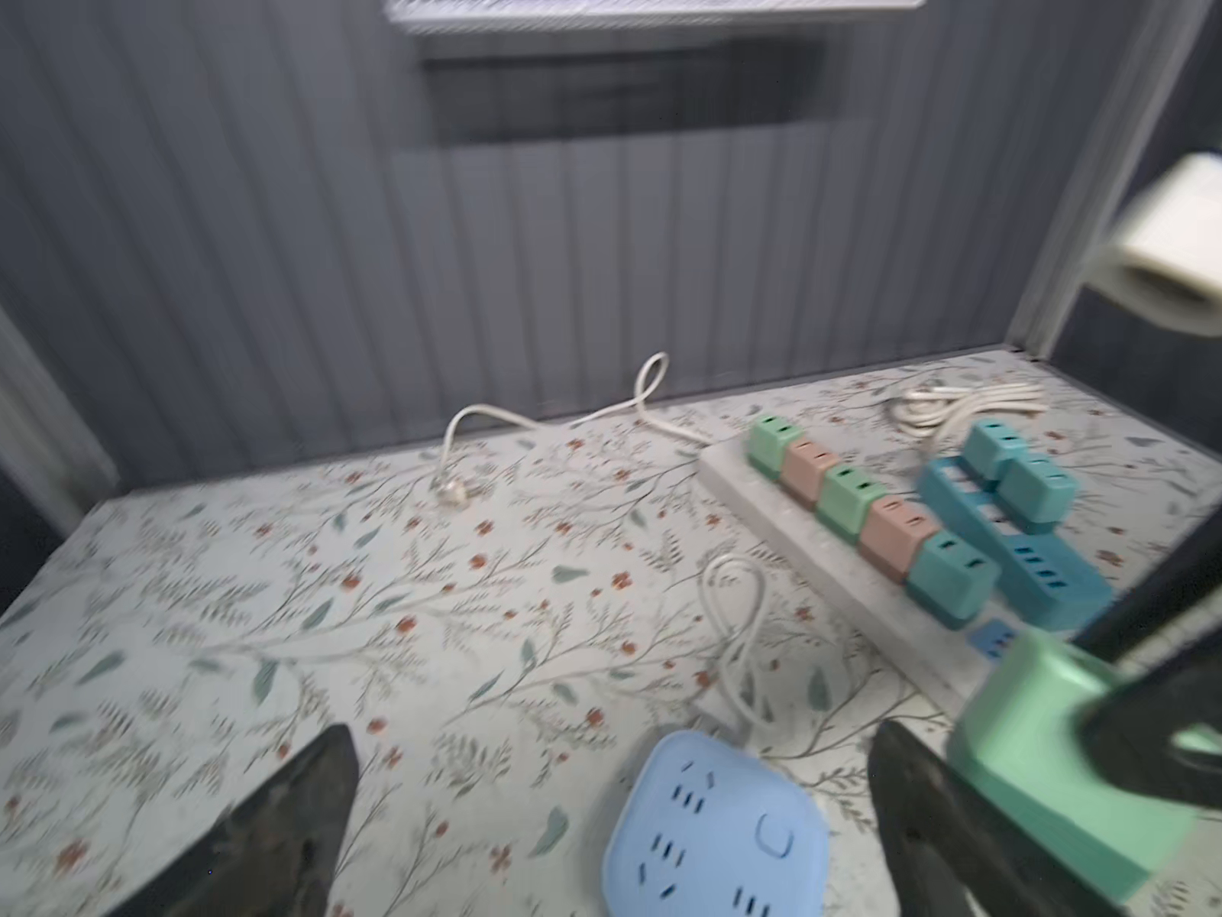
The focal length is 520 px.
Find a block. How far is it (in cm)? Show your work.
Location: (952, 581)
Opposite edges: (928, 610), (971, 547)
Apparent size = sqrt((971 - 928)^2 + (610 - 547)^2) = 76 px
Physical size: about 4.8 cm
Distance = focal length * physical size / apparent size = 520 * 4.8 / 76 = 32.8 cm
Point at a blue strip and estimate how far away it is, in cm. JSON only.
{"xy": [1019, 547], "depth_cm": 39.4}
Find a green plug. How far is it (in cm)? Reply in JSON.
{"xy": [1052, 763], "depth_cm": 12.6}
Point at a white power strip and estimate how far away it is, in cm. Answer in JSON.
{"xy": [773, 509], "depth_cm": 44.0}
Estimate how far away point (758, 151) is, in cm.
54.3
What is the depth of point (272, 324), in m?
0.526
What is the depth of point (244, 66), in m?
0.419
